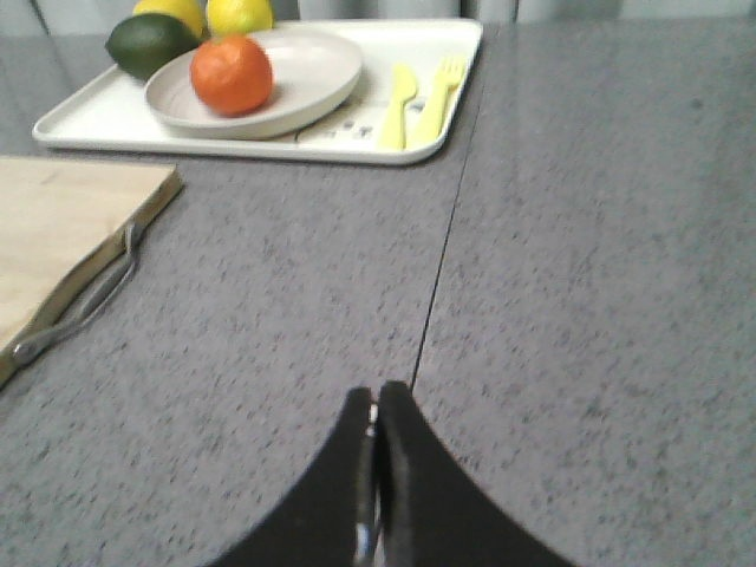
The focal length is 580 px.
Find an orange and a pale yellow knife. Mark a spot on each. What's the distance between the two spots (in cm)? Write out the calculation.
Orange: at (232, 71), depth ~ 48.4 cm
Pale yellow knife: at (392, 138), depth ~ 46.0 cm
Offset across the image ~ 14.6 cm
Depth offset = 48.4 - 46.0 = 2.4 cm
Distance = sqrt(offset across the image**2 + depth offset**2) = sqrt(14.6**2 + 2.4**2) = 14.8 cm
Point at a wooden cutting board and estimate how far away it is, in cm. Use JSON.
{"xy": [66, 209], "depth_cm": 40.9}
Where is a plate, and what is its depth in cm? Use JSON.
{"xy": [315, 64], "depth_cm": 60.1}
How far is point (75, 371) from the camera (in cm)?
31.3
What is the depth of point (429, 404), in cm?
27.4
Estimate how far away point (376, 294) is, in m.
0.334
